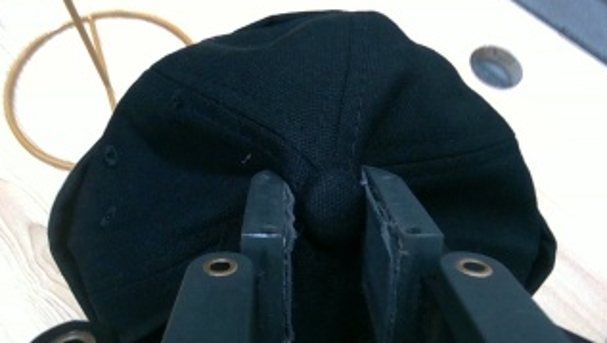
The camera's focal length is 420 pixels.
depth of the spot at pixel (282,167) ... 10.5 centimeters
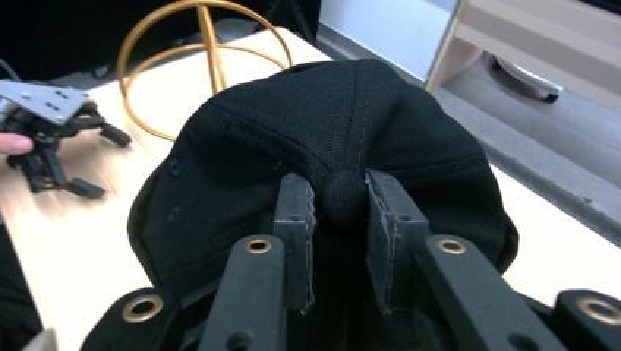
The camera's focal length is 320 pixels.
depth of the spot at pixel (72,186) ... 38.4 centimeters
